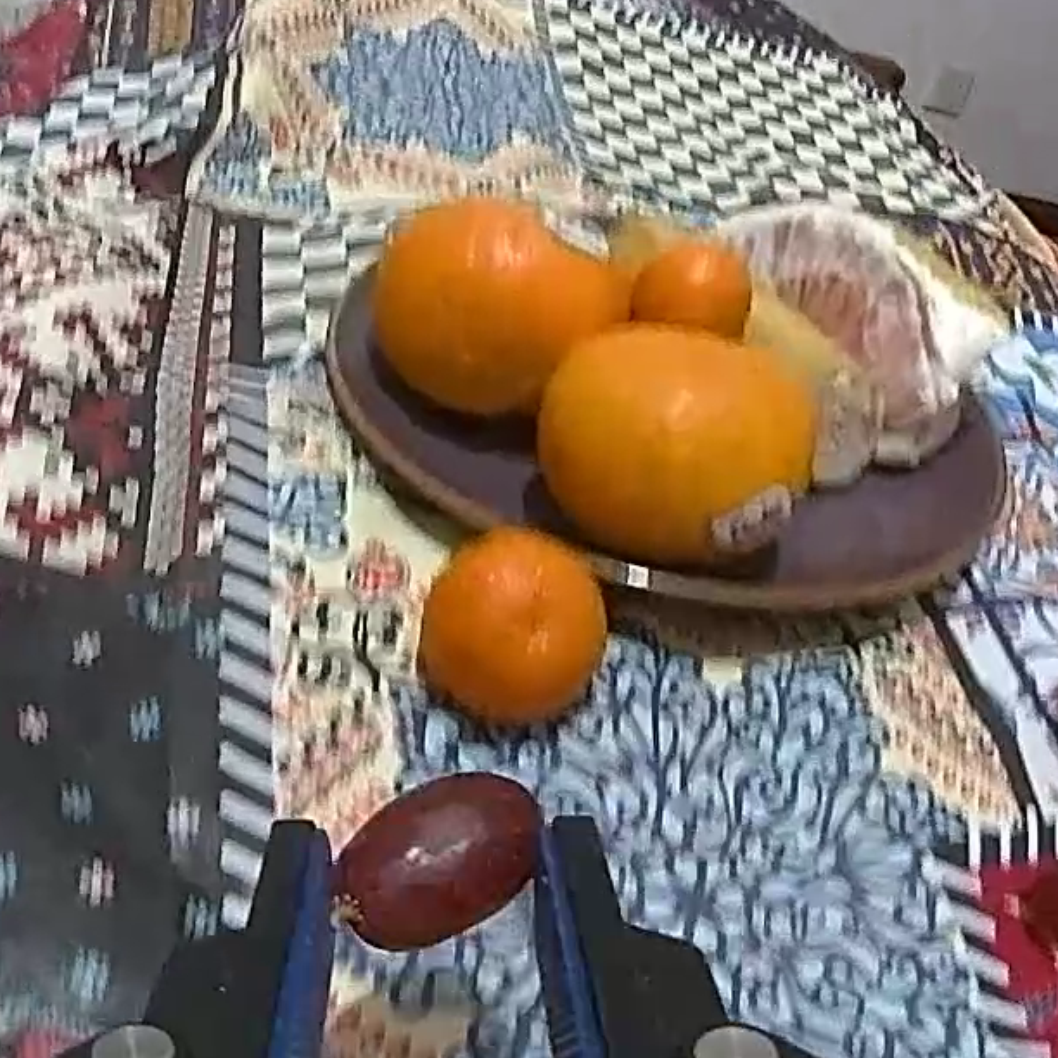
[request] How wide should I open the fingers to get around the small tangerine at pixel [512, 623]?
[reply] That'd be about 3.6 centimetres.
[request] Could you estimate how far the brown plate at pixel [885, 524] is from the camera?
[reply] 26.4 centimetres from the camera.
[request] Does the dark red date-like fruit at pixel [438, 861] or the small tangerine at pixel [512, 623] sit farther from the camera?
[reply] Farther: the small tangerine
